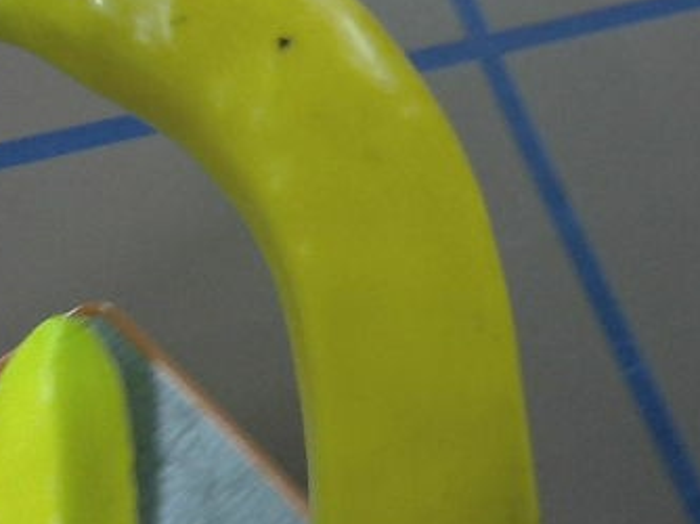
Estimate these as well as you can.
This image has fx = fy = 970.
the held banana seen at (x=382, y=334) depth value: 11.2 cm.
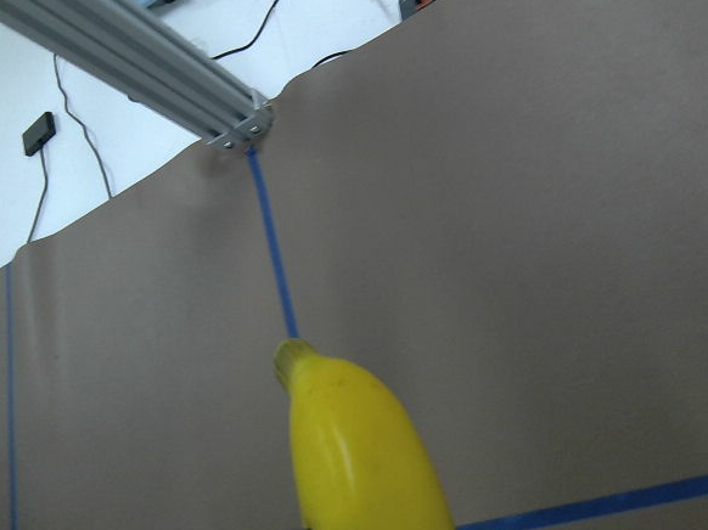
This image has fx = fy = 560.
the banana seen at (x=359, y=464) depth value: 14.3 cm.
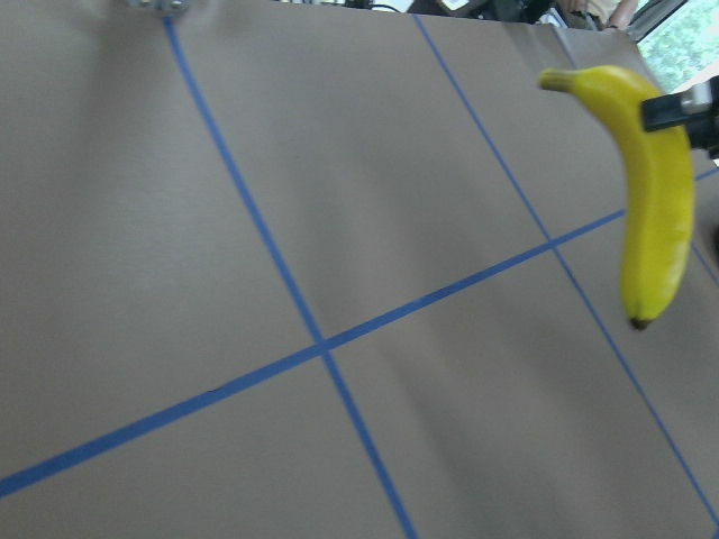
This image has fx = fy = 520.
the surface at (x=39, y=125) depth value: 39.7 cm.
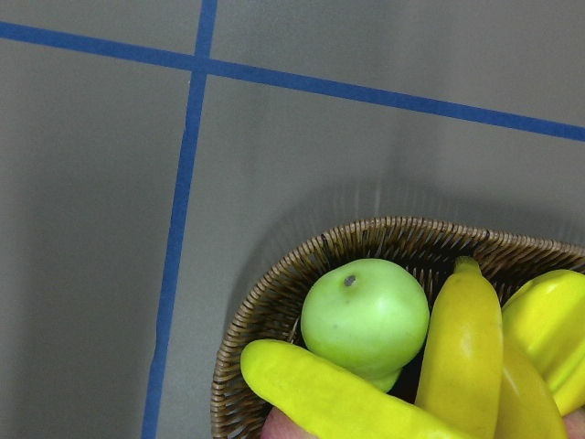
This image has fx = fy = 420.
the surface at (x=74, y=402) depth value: 29.0 cm.
